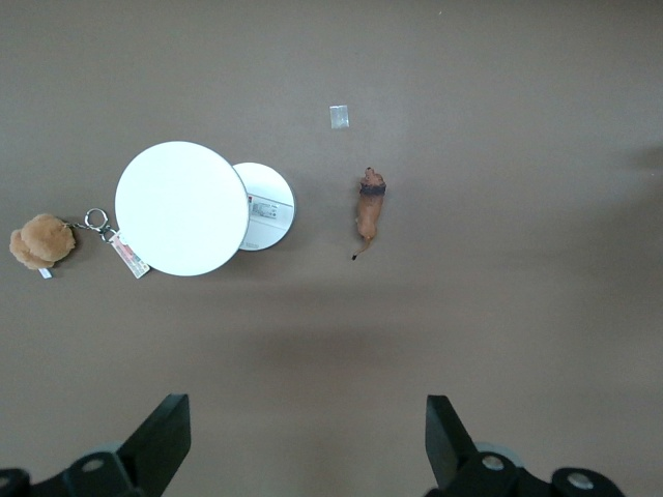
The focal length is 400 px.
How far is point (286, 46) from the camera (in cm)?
54.0
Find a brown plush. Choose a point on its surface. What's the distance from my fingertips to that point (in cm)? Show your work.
Where the fingertips would meet: pixel (309, 404), depth ≈ 16.4 cm
Brown plush: pixel (45, 240), depth ≈ 53.2 cm
Forward = object depth - fingertip depth = 53.2 - 16.4 = 36.8 cm
Right of the fingertips ≈ -37.7 cm
Down from the fingertips ≈ -7.9 cm
Distance = √(forward² + right² + down²) = √(36.8² + (-37.7)² + (-7.9)²) = 53.3 cm
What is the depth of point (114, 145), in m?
0.552
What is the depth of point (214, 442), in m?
0.619
